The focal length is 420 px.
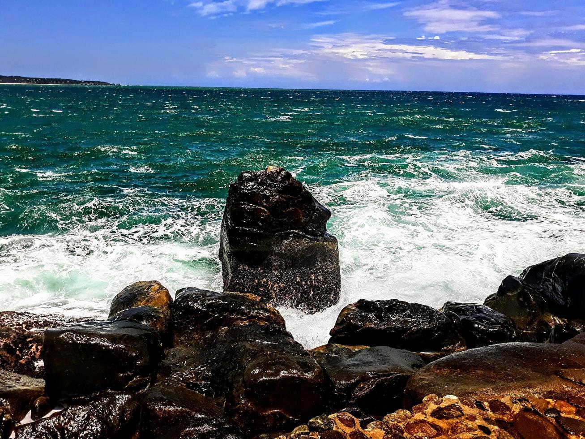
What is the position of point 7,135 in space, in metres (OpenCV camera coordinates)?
(-16.44, -4.84, 24.25)

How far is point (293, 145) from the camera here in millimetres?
22938

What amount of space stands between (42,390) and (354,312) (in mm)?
3691

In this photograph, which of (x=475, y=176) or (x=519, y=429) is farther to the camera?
(x=475, y=176)

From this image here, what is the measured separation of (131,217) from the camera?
447 inches

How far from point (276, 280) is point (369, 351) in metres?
2.66

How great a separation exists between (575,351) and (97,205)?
38.5 feet

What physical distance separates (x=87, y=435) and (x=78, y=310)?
374cm

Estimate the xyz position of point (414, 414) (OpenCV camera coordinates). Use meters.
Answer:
(0.98, 1.56, 3.37)

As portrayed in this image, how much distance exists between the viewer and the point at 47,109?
4462 cm

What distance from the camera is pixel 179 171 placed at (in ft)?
54.6

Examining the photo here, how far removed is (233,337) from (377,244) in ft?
19.1

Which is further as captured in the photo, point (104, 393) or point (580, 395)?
point (104, 393)

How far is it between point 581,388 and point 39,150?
22683mm

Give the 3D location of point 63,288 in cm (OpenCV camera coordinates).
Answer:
(-423, 127, 777)

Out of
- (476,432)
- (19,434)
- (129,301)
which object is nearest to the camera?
(476,432)

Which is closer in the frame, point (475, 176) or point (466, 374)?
point (466, 374)

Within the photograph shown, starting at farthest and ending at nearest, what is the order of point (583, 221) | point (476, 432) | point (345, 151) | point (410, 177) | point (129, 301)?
point (345, 151)
point (410, 177)
point (583, 221)
point (129, 301)
point (476, 432)

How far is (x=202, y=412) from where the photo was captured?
12.3 feet

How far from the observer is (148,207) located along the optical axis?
1217 centimetres

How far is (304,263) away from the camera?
285 inches

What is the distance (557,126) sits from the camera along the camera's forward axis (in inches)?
1431

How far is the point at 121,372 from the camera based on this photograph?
4.18 meters
